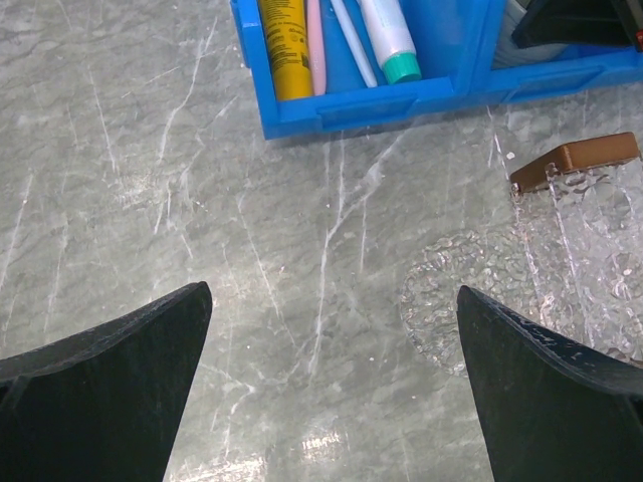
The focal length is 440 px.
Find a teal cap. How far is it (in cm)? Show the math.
Position in the image: (402, 68)
Edges: (383, 70), (418, 65)
Span in pixels = sqrt((418 - 383)^2 + (70 - 65)^2) = 35 px
Physical span ≈ 2.8 cm
Distance from the camera = focal length * physical span / span in pixels = 440 * 2.8 / 35 = 35.2 cm
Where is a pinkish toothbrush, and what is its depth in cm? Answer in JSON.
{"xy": [315, 46], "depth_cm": 35.3}
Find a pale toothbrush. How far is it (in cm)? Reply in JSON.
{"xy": [353, 46], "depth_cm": 35.4}
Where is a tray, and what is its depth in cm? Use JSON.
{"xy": [578, 261], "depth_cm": 36.7}
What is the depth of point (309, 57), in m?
0.350
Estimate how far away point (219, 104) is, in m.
0.351
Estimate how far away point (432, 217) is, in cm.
35.9
